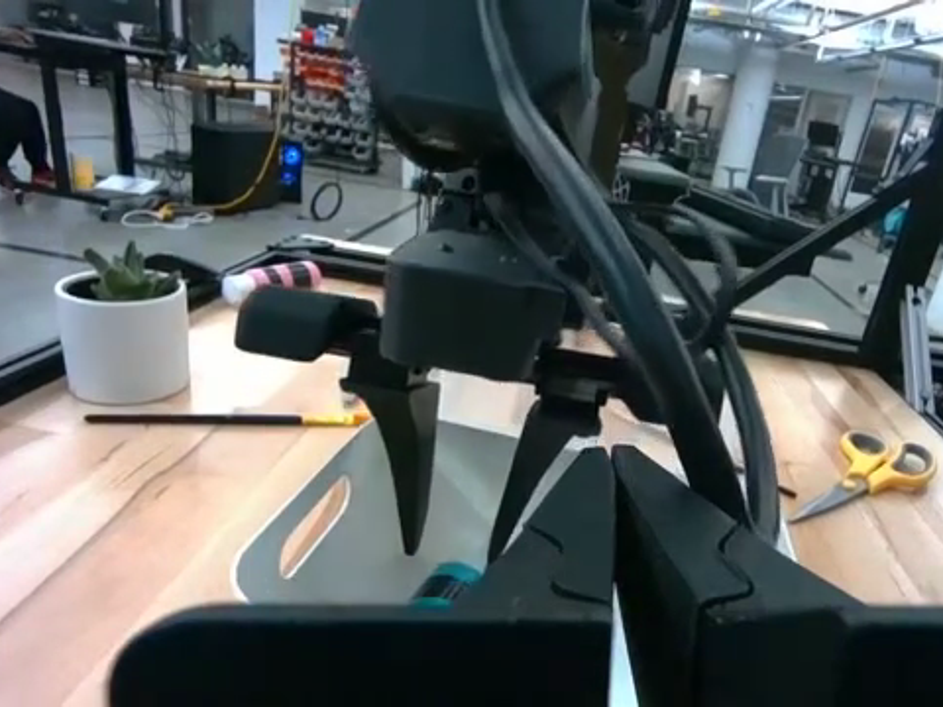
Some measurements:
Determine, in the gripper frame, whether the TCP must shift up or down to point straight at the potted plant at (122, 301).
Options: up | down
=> down
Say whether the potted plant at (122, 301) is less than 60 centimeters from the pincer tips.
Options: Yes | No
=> Yes
